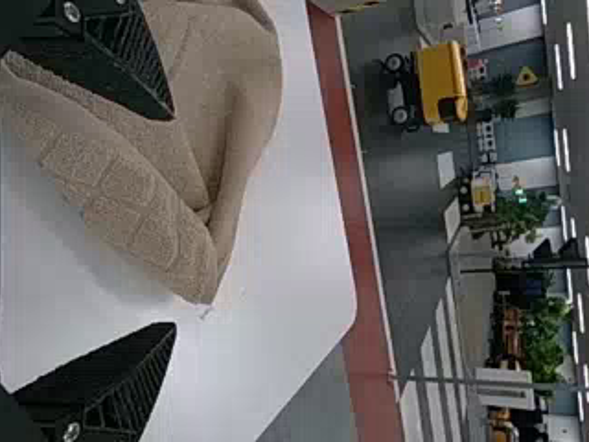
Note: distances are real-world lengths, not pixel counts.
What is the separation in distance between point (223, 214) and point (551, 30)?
44.580 feet

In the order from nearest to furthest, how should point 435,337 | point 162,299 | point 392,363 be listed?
point 162,299 → point 392,363 → point 435,337

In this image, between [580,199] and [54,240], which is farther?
[580,199]

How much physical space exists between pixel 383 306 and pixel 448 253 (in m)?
3.429

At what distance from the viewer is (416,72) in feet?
12.856

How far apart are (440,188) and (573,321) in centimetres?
899.8

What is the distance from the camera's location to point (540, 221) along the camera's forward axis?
796.2cm

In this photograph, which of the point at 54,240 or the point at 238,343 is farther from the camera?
the point at 238,343

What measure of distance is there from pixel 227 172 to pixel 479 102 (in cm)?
1480.9

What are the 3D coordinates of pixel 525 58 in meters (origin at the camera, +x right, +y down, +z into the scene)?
(7.435, -5.261, 12.099)

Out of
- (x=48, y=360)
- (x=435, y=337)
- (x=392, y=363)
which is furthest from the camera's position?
(x=435, y=337)

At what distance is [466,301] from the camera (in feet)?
23.240

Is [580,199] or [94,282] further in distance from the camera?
[580,199]

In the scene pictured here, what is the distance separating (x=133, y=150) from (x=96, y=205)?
0.040 meters

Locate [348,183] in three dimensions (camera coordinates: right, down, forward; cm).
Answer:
(39.4, -27.1, 284.3)

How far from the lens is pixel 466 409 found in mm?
6119

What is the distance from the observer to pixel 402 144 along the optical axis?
4.393 meters

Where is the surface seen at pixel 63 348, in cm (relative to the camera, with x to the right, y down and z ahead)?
(-13.6, 7.6, 25.0)

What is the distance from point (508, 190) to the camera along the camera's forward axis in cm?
1322.3

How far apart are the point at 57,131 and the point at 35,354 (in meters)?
0.125

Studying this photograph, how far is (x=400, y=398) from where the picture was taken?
335.9 cm

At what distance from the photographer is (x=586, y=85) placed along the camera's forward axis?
7.437 metres

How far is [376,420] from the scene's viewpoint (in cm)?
285.3
